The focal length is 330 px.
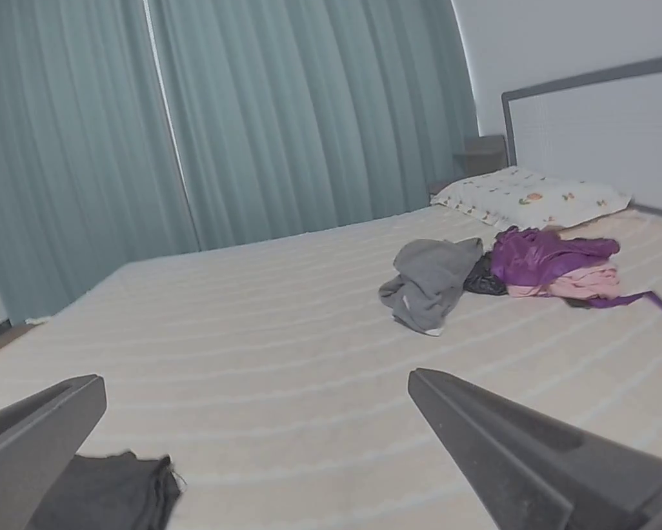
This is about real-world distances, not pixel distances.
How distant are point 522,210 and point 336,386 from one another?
0.792m

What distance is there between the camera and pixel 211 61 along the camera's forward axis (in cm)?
145.6

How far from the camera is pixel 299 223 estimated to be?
1.817 metres

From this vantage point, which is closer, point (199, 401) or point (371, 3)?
point (199, 401)

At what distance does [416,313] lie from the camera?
0.628m

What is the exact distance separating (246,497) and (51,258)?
7.153 ft

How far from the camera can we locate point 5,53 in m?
1.184

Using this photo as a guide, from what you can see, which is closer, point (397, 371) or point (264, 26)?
point (397, 371)

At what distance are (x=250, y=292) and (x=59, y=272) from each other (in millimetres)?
1712

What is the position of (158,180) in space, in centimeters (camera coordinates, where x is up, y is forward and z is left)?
(45.1, 161.8, 93.2)

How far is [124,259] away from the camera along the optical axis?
1.747 m

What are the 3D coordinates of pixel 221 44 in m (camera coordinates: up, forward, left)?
(1.137, 1.434, 0.524)

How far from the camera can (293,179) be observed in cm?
173.4

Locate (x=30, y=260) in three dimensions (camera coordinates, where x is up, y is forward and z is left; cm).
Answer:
(-4.0, 166.7, 198.3)

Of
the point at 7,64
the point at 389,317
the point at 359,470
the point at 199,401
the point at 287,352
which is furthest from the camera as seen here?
the point at 7,64

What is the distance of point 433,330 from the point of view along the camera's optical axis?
62.5cm

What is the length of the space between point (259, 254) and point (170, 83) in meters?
1.068

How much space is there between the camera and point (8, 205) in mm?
1517

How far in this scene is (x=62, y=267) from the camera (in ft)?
5.644

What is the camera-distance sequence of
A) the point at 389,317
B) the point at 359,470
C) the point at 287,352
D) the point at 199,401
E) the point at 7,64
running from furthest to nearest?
the point at 7,64 → the point at 389,317 → the point at 287,352 → the point at 199,401 → the point at 359,470

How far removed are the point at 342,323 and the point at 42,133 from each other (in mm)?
2067

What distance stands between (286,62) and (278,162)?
531 mm
